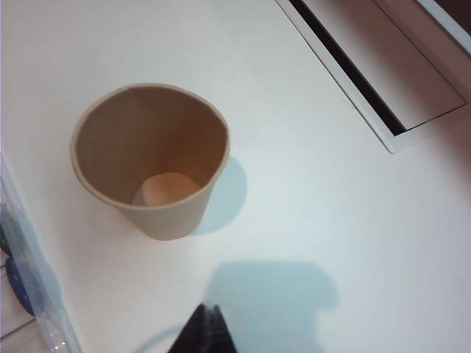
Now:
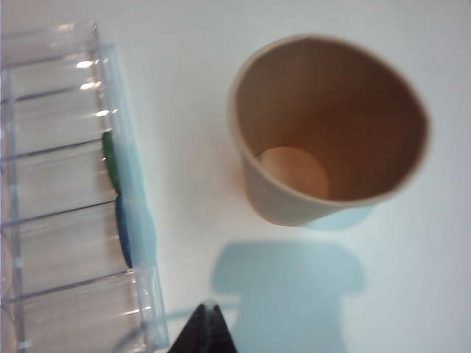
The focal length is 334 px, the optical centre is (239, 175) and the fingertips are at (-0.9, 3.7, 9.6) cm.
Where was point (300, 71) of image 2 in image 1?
[137, 113]
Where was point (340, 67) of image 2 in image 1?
[166, 103]
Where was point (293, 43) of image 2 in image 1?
[119, 94]
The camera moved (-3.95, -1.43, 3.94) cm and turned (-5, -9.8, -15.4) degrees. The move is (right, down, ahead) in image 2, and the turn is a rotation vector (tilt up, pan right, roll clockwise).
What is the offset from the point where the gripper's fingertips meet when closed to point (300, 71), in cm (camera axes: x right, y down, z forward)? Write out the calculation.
Same point in image 1: (137, 113)
Lens distortion: small
Corrected for the turn = (137, 113) rotated by (5, 9.8, 15.4) degrees = (218, 68)
Shift in x = 218 - 300 = -82 px
Pixels from centre = 218 - 239 = -21 px
Depth = (focal length * move right - pixels from centre * move ahead) / shift = (334 * (-3.95) - (-21) * 3.94) / (-82) = (-1319.3 - (-82.74)) / (-82) = -1236.56 / (-82) = 15.1 cm
Right of the camera = (x - centre x) * depth / focal length = (300 - 239) * 15.1 / 334 = 2.8 cm
Down from the camera = (y - centre y) * depth / focal length = (71 - 175) * 15.1 / 334 = -4.7 cm
Offset = (right, down, depth) - fingertips = (2.8, -4.7, 15.1) - (-0.9, 3.7, 9.6) = (3.7, -8.4, 5.5) cm
Between the fingers? no
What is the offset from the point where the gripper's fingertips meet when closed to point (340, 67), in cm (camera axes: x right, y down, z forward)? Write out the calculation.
Same point in image 1: (166, 103)
Lens distortion: small
Corrected for the turn = (166, 103) rotated by (5, 9.8, 15.4) degrees = (248, 64)
Shift in x = 248 - 340 = -92 px
Pixels from centre = 248 - 239 = 9 px
Depth = (focal length * move right - pixels from centre * move ahead) / shift = (334 * (-3.95) - 9 * 3.94) / (-92) = (-1319.3 - 35.46) / (-92) = -1354.76 / (-92) = 14.7 cm
Right of the camera = (x - centre x) * depth / focal length = (340 - 239) * 14.7 / 334 = 4.4 cm
Down from the camera = (y - centre y) * depth / focal length = (67 - 175) * 14.7 / 334 = -4.8 cm
Offset = (right, down, depth) - fingertips = (4.4, -4.8, 14.7) - (-0.9, 3.7, 9.6) = (5.3, -8.5, 5.1) cm
Between the fingers? no
